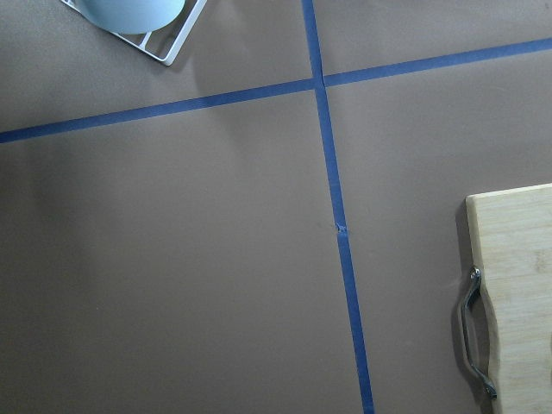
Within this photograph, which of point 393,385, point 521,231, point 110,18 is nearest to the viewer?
point 110,18

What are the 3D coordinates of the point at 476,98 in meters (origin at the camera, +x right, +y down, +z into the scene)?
(0.176, -0.097, 0.353)

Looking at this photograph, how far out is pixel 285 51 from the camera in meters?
0.361

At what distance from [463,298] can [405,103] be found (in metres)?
0.181

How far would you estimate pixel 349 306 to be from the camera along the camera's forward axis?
363mm

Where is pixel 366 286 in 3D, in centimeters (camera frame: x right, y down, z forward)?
(8.1, 7.0, 36.2)

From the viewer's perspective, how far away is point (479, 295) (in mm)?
354

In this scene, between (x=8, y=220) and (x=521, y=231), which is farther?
(x=8, y=220)

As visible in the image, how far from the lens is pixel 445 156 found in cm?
35.5

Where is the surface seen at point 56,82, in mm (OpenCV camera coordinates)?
(-204, -118, 372)

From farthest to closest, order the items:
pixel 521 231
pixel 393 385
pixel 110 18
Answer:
pixel 393 385 > pixel 521 231 > pixel 110 18

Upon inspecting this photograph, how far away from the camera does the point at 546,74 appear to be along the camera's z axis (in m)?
0.349

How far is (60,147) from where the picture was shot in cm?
37.3

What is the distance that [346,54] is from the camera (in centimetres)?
35.8

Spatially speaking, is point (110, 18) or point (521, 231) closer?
point (110, 18)

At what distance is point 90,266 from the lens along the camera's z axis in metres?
0.374

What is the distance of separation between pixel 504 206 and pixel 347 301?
15.7 cm

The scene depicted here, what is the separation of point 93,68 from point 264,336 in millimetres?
293

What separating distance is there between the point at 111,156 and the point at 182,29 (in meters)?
0.131

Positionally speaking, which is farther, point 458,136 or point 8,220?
point 8,220

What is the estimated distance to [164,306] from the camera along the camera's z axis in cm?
37.2

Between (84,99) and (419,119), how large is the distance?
1.001 ft

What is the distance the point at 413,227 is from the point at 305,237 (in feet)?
0.316
